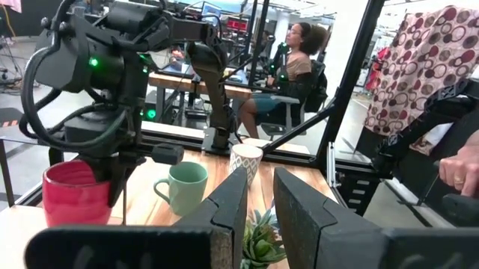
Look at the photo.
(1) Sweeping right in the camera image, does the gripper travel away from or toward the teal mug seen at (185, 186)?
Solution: away from
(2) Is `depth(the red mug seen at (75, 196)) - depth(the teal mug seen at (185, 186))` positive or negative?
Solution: negative
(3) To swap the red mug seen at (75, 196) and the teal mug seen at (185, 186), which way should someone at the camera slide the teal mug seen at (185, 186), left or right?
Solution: left
